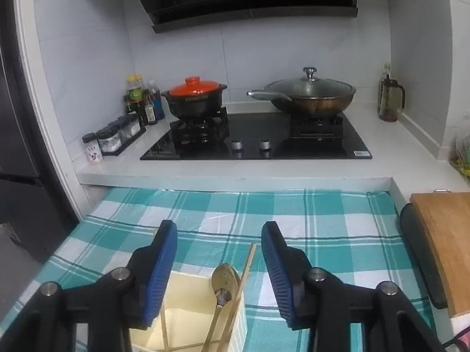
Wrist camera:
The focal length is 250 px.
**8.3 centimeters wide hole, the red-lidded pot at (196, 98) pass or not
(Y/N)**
N.

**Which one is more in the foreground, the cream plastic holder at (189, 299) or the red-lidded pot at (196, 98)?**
cream plastic holder

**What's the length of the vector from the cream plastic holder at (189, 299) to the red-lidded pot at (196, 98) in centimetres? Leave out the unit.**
64.2

